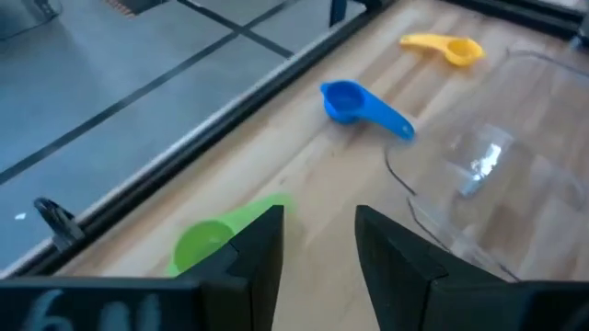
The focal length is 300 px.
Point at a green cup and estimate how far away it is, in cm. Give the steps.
Location: (203, 238)
Edges: (170, 258), (284, 194)
Size in the image = sqrt((284 - 170)^2 + (258 - 194)^2) = 131 px
True size ≈ 14.0 cm
Distance = focal length * true size / size in the image = 300 * 14.0 / 131 = 32.1 cm
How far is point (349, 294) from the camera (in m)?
0.293
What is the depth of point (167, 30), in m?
2.111
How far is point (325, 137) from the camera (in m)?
0.407
